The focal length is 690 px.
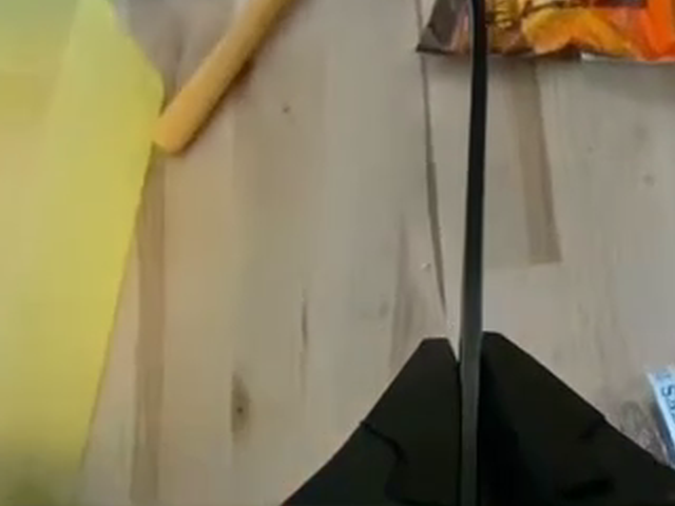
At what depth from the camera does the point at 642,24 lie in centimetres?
23.6

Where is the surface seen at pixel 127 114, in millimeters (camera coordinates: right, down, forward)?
(-89, -59, 298)

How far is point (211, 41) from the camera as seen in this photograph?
0.322m

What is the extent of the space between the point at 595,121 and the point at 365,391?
0.133 metres

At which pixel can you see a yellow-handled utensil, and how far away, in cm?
(239, 36), 30.5 cm

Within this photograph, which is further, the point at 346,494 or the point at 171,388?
the point at 171,388

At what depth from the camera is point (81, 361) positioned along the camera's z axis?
0.965ft

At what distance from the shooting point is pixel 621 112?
24.6cm

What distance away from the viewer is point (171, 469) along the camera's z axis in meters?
0.276

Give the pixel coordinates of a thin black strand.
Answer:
(475, 135)

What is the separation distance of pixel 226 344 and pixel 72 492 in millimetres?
88

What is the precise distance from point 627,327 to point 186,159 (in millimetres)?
198

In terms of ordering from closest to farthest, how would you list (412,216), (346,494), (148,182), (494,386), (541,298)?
(346,494) < (494,386) < (541,298) < (412,216) < (148,182)

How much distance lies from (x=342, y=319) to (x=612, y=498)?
0.209 metres

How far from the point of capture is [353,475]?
64 millimetres

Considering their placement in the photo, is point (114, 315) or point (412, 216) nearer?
point (412, 216)

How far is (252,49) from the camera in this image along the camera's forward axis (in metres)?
0.307

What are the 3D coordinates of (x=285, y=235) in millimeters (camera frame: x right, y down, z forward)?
(-21, -7, 283)

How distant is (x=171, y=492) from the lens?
27.3cm
